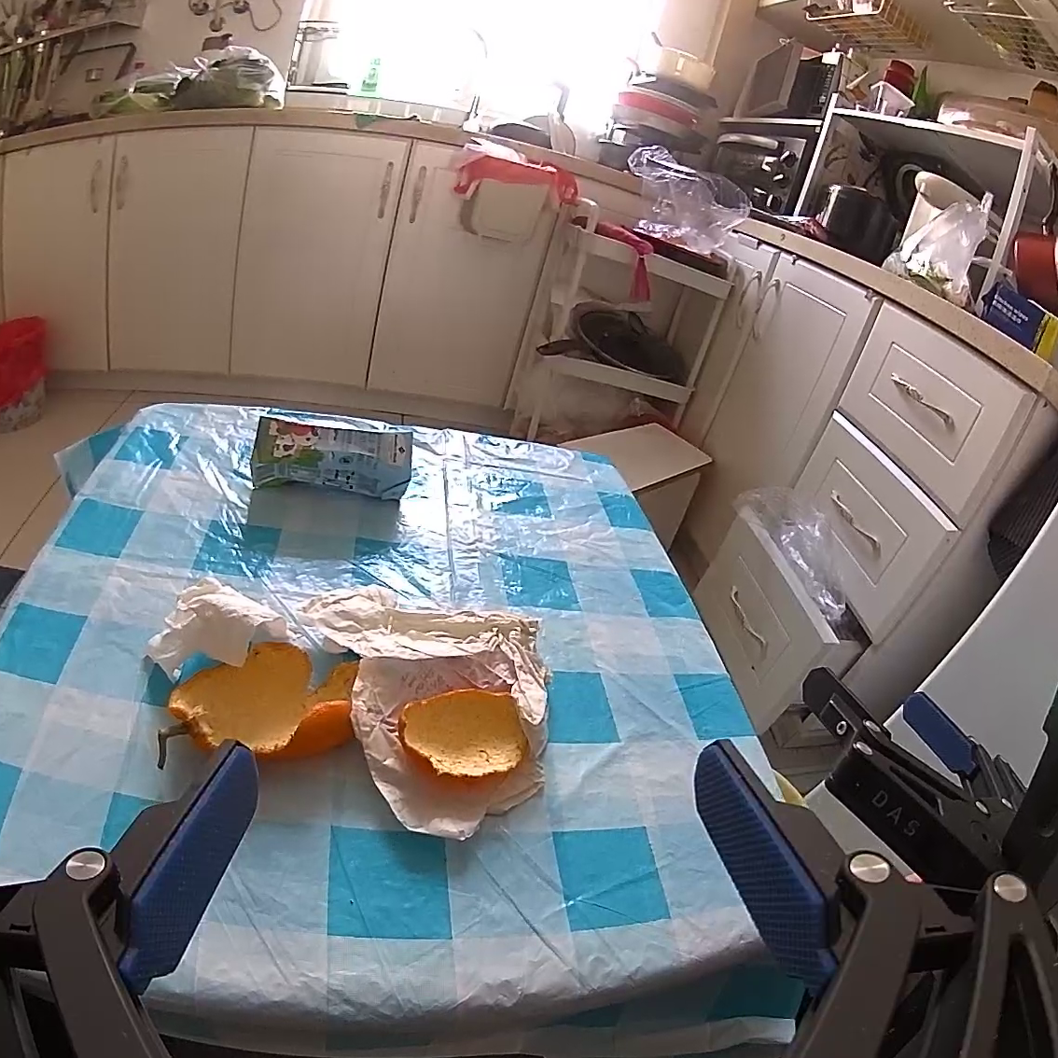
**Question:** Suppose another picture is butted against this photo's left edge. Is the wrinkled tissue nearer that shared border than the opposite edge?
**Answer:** Yes.

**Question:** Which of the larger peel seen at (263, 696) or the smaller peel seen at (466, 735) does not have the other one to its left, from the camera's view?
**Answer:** The larger peel.

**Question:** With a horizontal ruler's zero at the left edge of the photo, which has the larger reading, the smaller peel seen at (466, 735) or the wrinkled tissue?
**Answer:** The smaller peel.

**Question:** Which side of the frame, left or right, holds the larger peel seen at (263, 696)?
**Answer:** Left.

